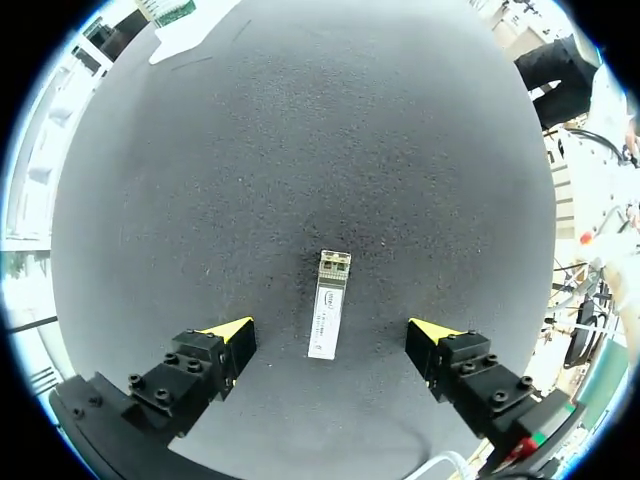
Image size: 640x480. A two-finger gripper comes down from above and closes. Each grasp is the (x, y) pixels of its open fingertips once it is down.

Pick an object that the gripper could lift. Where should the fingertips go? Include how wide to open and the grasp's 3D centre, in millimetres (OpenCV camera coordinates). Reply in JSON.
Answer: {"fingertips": [[291, 302], [362, 311]], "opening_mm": 36, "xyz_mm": [-1, 32, 102]}

